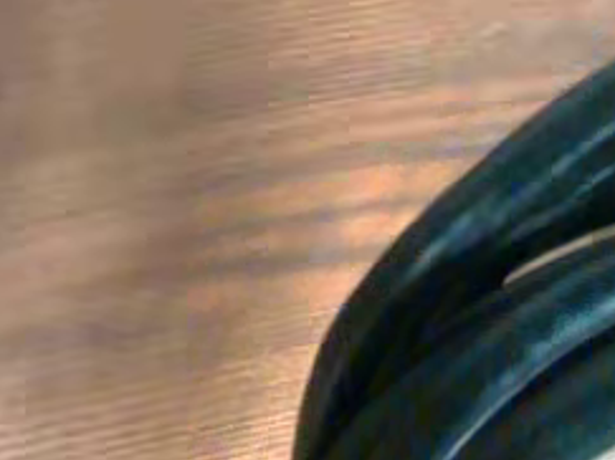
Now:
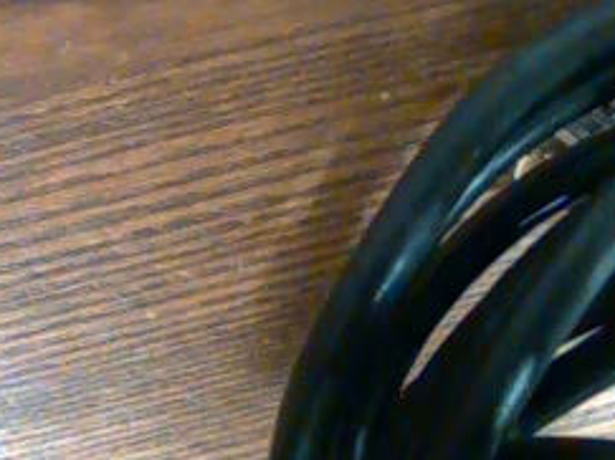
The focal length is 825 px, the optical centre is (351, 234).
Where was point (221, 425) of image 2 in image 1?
out of view
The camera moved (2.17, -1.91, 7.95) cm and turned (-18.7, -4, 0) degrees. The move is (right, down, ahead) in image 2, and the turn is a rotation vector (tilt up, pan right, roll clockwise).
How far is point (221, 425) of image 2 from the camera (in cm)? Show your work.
In image 1: out of view, so can't triangulate
Depth ~ 11.6 cm
